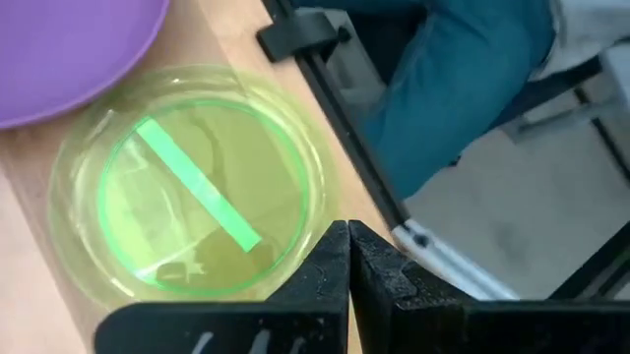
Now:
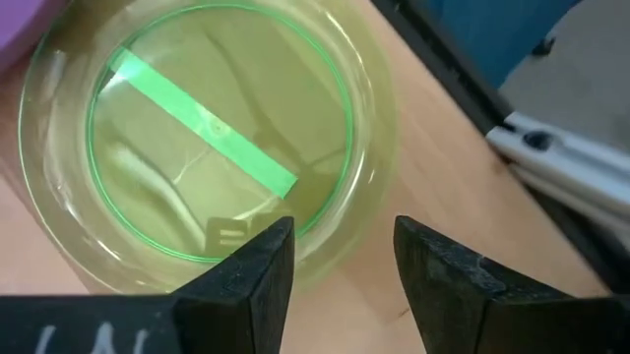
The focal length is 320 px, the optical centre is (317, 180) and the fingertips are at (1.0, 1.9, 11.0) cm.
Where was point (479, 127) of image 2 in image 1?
[389, 224]
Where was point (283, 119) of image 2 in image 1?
[258, 194]
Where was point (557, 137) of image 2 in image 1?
[432, 240]
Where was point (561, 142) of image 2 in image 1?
[433, 243]
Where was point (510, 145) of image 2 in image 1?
[405, 240]
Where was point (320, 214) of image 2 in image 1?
[272, 268]
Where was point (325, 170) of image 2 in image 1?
[281, 236]
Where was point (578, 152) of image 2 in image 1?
[441, 252]
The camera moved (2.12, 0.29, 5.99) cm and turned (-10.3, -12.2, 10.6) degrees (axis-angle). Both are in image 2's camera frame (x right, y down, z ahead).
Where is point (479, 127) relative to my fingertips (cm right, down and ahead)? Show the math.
Same point in image 1: (389, 224)
Lens distortion: small
Without the rotation = (389, 224) rotated by (10.3, 12.2, -10.6) degrees = (467, 146)
Shift in y = 146 - 127 = 19 px
Pixels from centre = 146 - 180 = -34 px
Depth = (focal length * move down - pixels from centre * move ahead) / shift = (320 * 0.29 - (-34) * 5.99) / 19 = (92.8 - (-203.66)) / 19 = 296.46 / 19 = 15.6 cm
Right of the camera = (x - centre x) * depth / focal length = (479 - 317) * 15.6 / 320 = 7.9 cm
Down from the camera = (y - centre y) * depth / focal length = (127 - 180) * 15.6 / 320 = -2.6 cm
From the fingertips = (right, down, depth) - fingertips = (7.9, -2.6, 15.6) - (1.0, 1.9, 11.0) = (6.9, -4.5, 4.6) cm
If I closed now, would that point be between the fingertips? no
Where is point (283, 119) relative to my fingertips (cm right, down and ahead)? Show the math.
Same point in image 1: (258, 194)
Lens distortion: small
Without the rotation = (258, 194) rotated by (10.3, 12.2, -10.6) degrees = (325, 141)
Shift in x = 325 - 283 = 42 px
Pixels from centre = 325 - 317 = 8 px
Depth = (focal length * move right - pixels from centre * move ahead) / shift = (320 * 2.12 - 8 * 5.99) / 42 = (678.4 - 47.92) / 42 = 630.48 / 42 = 15.0 cm
Right of the camera = (x - centre x) * depth / focal length = (283 - 317) * 15.0 / 320 = -1.6 cm
Down from the camera = (y - centre y) * depth / focal length = (119 - 180) * 15.0 / 320 = -2.9 cm
From the fingertips = (right, down, depth) - fingertips = (-1.6, -2.9, 15.0) - (1.0, 1.9, 11.0) = (-2.6, -4.8, 4.0) cm
If I closed now, would that point be between the fingertips? no
